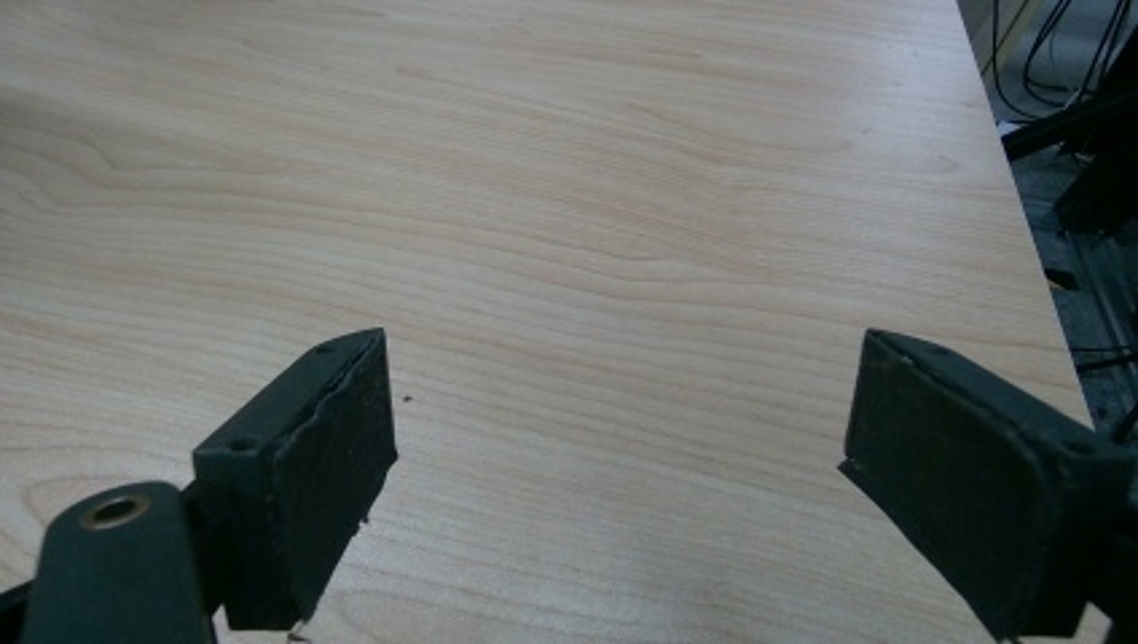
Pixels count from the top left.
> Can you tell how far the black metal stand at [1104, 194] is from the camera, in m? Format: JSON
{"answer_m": 1.164}
